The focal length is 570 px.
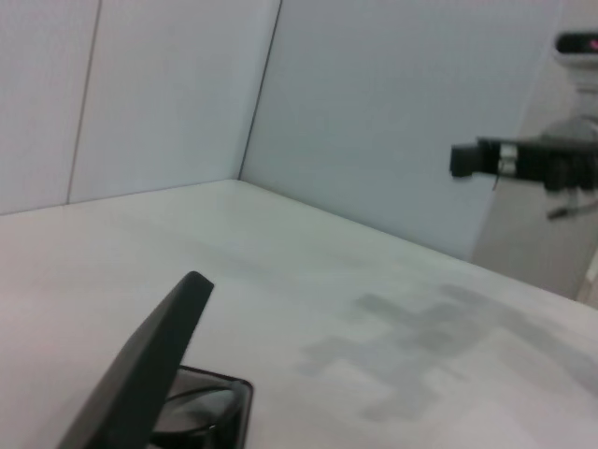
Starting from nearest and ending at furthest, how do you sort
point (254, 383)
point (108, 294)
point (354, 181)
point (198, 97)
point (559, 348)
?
point (254, 383) < point (108, 294) < point (559, 348) < point (198, 97) < point (354, 181)

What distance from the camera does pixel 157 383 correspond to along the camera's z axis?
21.7cm

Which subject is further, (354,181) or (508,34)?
(354,181)

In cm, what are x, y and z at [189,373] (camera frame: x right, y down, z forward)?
(-6.4, 9.0, 35.0)

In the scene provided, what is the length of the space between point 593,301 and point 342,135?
1.202 meters

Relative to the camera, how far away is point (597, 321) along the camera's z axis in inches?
29.22

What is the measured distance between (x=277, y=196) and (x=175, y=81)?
29.1 centimetres

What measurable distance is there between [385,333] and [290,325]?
0.317 ft

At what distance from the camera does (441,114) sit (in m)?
0.841

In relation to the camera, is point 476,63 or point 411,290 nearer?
point 411,290

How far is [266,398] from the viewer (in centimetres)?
36.9

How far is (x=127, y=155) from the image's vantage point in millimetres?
673

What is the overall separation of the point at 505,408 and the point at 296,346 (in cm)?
16.9

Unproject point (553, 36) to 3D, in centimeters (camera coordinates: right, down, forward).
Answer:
(34.7, -25.6, 76.8)

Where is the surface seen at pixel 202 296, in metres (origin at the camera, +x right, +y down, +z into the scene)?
(-0.049, 0.038, 0.308)

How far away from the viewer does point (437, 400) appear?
42.9 centimetres

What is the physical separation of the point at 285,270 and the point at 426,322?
0.155 m

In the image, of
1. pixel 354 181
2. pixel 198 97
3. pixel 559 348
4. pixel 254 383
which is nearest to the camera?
pixel 254 383

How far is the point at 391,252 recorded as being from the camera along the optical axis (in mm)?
802

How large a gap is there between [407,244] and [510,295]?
0.173 m

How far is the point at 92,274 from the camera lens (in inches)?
18.63

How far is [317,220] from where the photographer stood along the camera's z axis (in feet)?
2.816

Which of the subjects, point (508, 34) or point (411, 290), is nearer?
point (411, 290)
